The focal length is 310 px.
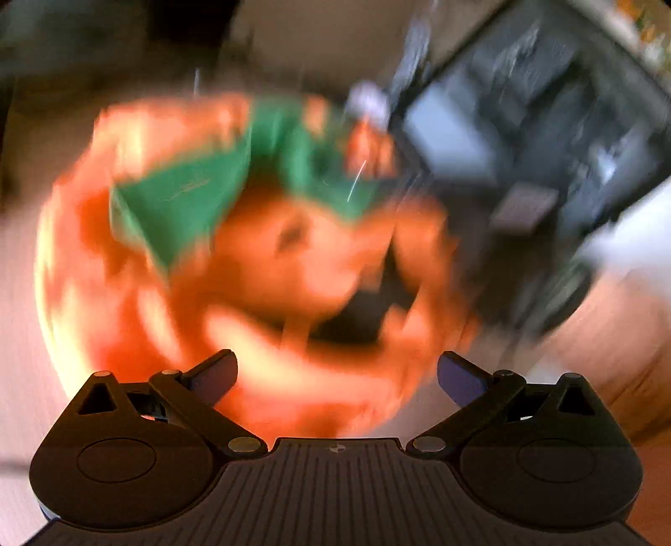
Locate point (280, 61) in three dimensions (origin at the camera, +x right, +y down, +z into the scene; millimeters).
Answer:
(-79, -319, 375)

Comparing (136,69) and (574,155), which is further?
(574,155)

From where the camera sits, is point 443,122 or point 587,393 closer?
point 587,393

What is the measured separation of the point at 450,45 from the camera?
0.417m

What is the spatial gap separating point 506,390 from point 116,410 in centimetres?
11.0

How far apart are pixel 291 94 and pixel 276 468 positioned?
0.463m

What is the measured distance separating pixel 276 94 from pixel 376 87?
0.213 meters

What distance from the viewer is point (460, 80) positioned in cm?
39.0

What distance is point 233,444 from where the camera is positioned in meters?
0.062

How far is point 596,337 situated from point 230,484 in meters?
0.598

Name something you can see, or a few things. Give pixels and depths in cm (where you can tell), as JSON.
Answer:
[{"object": "orange pumpkin costume", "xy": [260, 277]}, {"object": "open computer case", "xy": [545, 139], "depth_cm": 31.2}, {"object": "green leaf collar", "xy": [185, 202]}]

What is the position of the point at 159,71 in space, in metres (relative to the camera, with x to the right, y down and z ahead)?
(-0.205, -0.245, 0.265)

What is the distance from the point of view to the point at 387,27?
1.208ft

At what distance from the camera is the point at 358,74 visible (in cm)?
45.0

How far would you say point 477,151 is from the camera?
0.397 meters

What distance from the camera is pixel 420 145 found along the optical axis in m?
0.473

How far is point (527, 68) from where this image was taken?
302 mm

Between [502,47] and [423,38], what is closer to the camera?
[502,47]
